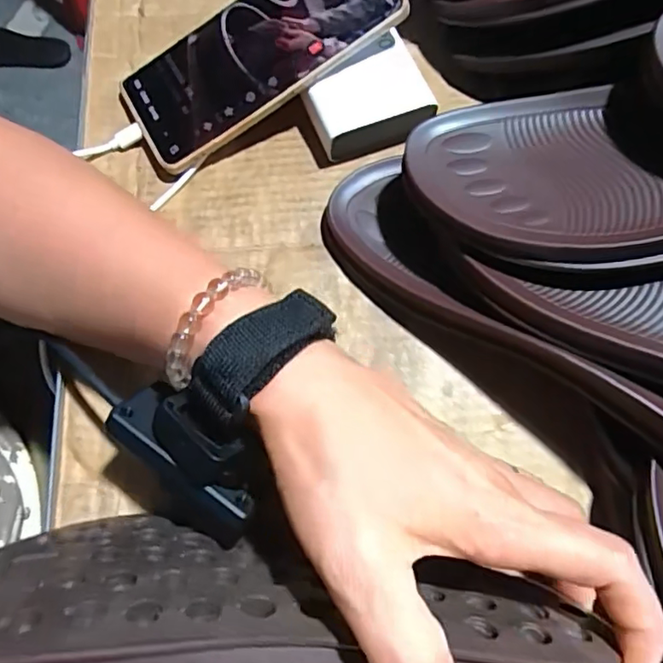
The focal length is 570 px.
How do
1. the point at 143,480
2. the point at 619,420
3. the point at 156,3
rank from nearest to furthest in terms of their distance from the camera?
the point at 619,420 → the point at 143,480 → the point at 156,3

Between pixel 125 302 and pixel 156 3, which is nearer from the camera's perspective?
pixel 125 302

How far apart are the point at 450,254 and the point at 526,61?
0.468 ft

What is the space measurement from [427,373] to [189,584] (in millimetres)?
149

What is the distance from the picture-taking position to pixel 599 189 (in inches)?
9.96

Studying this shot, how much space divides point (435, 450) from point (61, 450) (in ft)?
0.599

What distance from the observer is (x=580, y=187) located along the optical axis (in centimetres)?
25.5

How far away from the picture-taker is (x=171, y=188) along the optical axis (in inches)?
13.04

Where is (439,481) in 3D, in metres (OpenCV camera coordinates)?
(0.035, 0.049, 0.195)

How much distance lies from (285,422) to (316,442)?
13mm

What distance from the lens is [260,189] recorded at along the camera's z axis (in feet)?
1.075

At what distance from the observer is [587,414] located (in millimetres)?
264

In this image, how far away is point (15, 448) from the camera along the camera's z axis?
39.3 cm

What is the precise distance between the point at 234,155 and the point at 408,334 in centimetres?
14.8

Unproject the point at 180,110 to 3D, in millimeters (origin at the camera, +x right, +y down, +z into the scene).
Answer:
(-89, -130, 324)

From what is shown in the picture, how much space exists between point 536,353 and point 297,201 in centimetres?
15.4

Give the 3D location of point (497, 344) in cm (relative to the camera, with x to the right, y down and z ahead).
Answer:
(7.7, 0.5, 27.1)

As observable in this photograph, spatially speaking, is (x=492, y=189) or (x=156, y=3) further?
(x=156, y=3)

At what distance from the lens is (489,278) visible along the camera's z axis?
258 millimetres

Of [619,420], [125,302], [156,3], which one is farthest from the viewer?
[156,3]

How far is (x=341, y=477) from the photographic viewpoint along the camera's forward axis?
186mm

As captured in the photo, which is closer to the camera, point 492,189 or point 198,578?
point 198,578

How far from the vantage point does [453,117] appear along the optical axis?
28.4 centimetres
